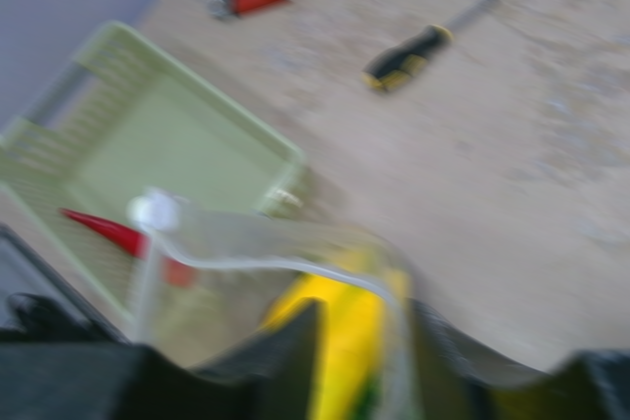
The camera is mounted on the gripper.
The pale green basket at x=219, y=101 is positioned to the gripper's left.
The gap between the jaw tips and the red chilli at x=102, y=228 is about 15.8 in.
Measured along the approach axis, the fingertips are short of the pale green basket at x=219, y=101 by 11.5 in.
